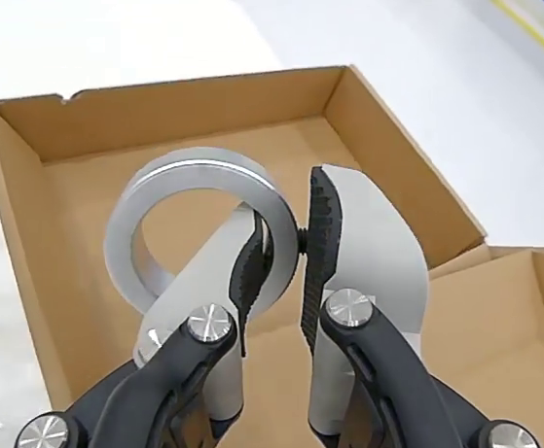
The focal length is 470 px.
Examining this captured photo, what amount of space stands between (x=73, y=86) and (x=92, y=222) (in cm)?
15.1

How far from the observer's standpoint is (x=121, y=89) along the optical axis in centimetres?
34.8

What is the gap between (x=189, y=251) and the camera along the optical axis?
0.36 metres

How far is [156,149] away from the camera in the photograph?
0.40 m

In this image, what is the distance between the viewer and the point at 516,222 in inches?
58.32

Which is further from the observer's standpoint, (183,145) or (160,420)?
(183,145)

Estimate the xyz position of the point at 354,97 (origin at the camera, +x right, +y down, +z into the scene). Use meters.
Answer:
(0.072, -0.118, 0.452)

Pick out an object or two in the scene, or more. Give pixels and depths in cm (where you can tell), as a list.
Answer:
- brown cardboard box (167, 122): 39.3 cm
- silver metal ring (201, 170)

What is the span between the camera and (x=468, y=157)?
159.9 centimetres

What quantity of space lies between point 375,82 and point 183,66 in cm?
135.9

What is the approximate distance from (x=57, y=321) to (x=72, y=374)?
0.03 metres

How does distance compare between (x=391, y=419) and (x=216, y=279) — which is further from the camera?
(x=216, y=279)

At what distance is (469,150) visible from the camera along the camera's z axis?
5.338ft

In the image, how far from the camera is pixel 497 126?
1754 mm

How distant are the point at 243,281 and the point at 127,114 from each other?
0.30 m

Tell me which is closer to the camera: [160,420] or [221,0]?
[160,420]

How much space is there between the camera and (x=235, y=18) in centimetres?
54.3

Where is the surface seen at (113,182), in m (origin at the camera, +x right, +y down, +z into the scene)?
(-0.130, -0.029, 0.375)
